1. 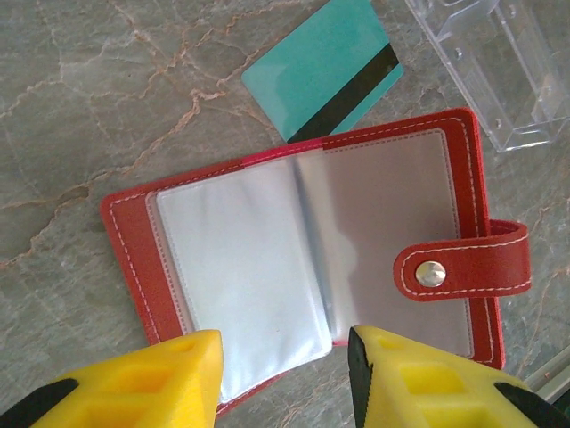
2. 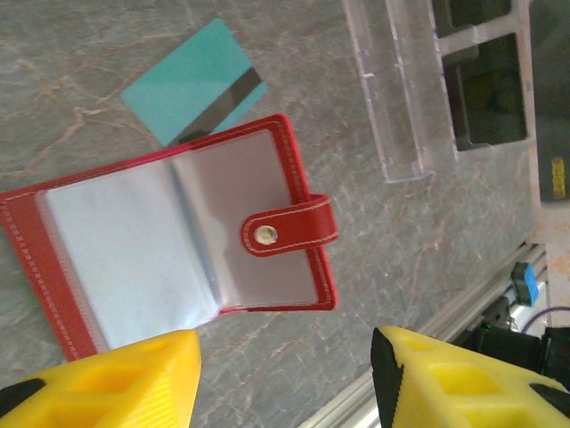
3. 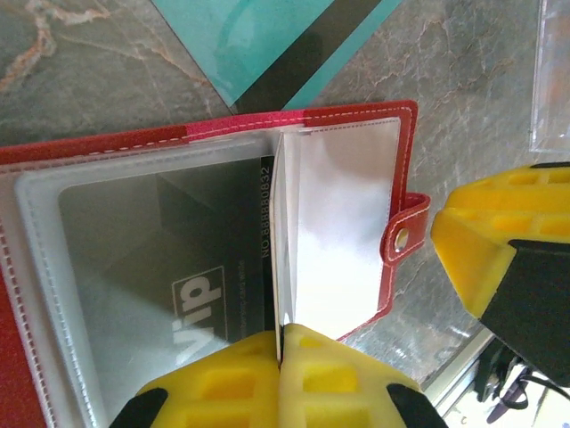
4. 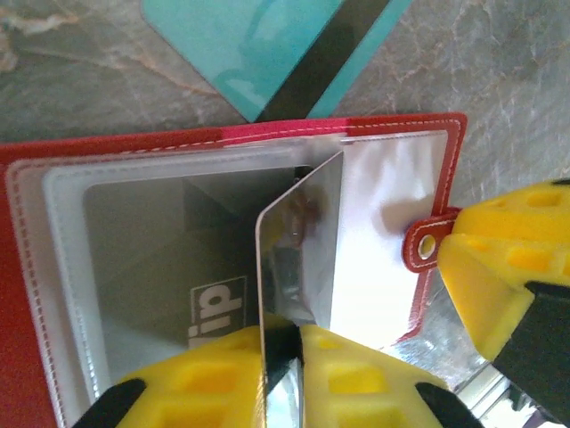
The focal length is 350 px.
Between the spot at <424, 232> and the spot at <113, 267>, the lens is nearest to the spot at <113, 267>.
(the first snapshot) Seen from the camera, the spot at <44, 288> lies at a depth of 12.1 centimetres.
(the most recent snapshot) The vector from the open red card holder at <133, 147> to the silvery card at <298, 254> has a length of 4.7 centimetres.
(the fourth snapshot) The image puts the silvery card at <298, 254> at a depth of 9.2 centimetres.
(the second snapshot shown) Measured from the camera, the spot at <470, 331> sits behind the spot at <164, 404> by 37.5 centimetres.
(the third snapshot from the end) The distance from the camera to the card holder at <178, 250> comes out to 19.1 centimetres.
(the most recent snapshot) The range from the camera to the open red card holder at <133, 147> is 7.3 centimetres.
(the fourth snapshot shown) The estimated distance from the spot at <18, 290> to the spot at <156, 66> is 5.4 centimetres.
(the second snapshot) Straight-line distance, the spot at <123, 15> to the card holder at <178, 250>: 12.7 centimetres.
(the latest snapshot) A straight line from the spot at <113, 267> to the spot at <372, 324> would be 10.7 centimetres long.
